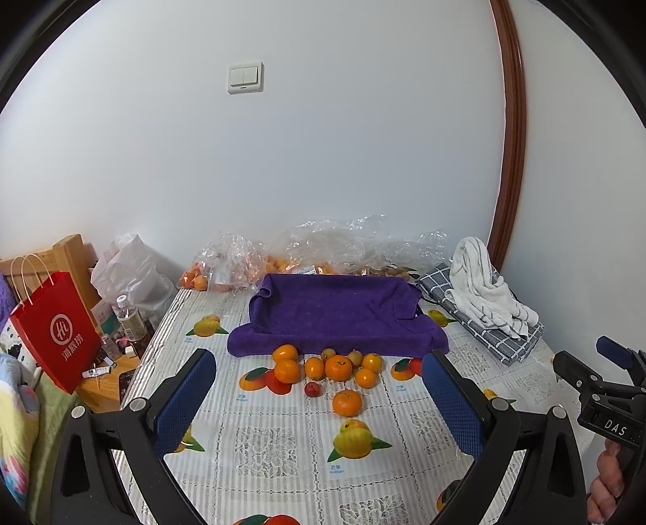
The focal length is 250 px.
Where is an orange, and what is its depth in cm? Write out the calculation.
Pixel: (337, 367)
Edges: (324, 368), (352, 368)
Size in the image = 352 - 324 = 28 px
True size ~ 4.2 cm
Depth = focal length * true size / size in the image = 250 * 4.2 / 28 = 37.5 cm
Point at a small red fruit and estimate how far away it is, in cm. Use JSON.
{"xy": [313, 389], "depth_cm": 33.5}
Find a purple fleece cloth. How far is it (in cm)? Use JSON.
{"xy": [344, 314], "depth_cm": 50.7}
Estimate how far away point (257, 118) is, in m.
0.502
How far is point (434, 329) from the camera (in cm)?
41.6
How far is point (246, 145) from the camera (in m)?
0.533
